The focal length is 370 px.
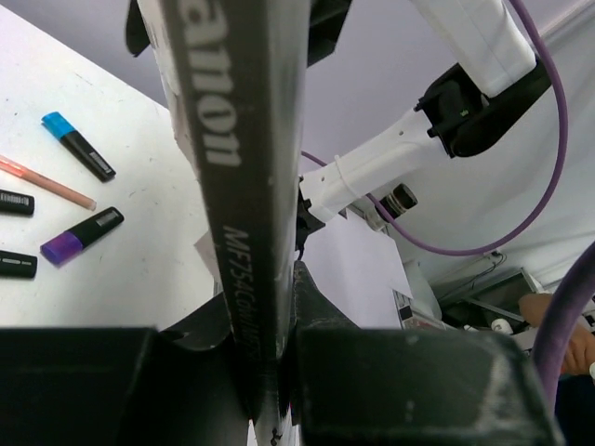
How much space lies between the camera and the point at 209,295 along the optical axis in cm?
50.9

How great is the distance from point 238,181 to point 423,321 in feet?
3.12

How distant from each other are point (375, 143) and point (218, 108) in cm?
46.0

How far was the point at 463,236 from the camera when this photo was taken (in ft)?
3.98

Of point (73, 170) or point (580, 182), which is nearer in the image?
point (73, 170)

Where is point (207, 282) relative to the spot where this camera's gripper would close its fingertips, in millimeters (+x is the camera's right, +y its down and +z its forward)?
(-112, 63, 368)

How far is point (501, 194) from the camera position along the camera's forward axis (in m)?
1.05

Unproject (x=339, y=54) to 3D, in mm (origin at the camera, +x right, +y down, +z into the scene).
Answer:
(89, -313, 659)

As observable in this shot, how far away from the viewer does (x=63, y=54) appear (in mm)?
553

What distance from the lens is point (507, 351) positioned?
0.03 metres

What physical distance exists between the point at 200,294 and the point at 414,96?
558 millimetres

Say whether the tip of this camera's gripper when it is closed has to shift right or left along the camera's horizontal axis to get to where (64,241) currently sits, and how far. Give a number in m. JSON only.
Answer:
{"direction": "left", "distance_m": 0.236}

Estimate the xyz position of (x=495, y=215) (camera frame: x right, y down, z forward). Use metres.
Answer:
(0.632, -0.035, 1.121)

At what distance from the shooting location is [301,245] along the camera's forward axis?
0.58 meters

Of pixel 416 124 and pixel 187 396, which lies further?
pixel 416 124

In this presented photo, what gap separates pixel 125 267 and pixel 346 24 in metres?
0.52

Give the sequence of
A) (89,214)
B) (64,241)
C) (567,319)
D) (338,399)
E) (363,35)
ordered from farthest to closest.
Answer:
(363,35) > (89,214) > (64,241) > (567,319) > (338,399)

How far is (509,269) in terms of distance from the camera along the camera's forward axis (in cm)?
212.8

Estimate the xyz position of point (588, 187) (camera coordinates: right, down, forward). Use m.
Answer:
(0.895, -0.118, 1.083)

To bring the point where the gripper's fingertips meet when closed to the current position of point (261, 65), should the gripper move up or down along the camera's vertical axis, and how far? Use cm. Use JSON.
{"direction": "up", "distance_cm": 3.5}

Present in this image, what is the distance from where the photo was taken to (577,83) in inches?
29.45

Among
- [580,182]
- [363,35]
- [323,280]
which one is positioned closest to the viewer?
[363,35]

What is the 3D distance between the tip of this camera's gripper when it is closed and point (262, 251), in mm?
91

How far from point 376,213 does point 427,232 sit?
251 mm

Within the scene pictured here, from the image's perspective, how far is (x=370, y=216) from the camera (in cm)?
105.9

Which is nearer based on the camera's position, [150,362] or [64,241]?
[150,362]

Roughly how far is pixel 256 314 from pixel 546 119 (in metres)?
1.01
